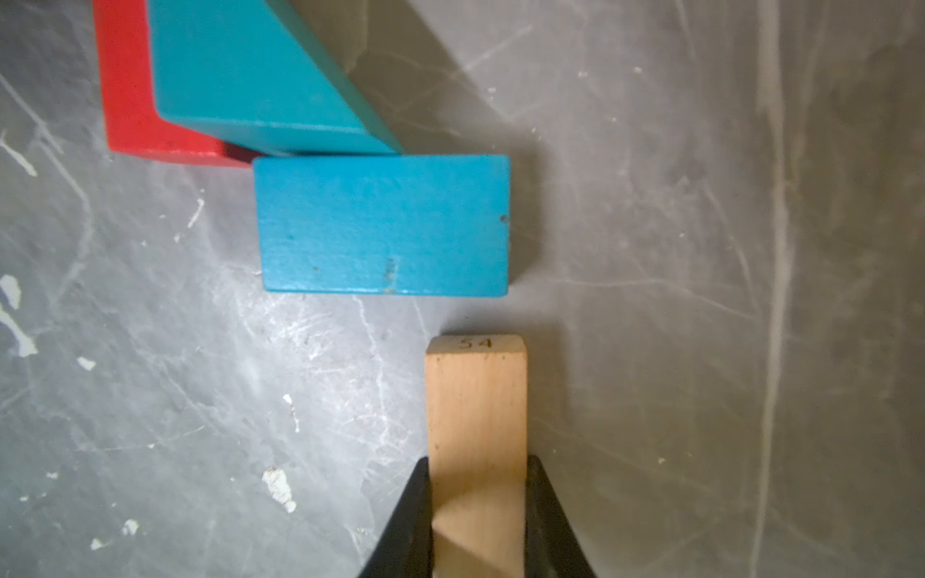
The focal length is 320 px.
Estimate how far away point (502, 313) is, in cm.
9.0
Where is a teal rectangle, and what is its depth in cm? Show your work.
Location: (386, 225)
Opposite edges: (259, 228), (510, 225)
Size in the image = √((510 − 259)² + (228 − 225)²) = 251 px
Physical size ≈ 5.9 cm
Depth = focal length × physical size / size in the image = 320 × 5.9 / 251 = 7.5 cm
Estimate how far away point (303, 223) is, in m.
0.076
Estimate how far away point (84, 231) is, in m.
0.097
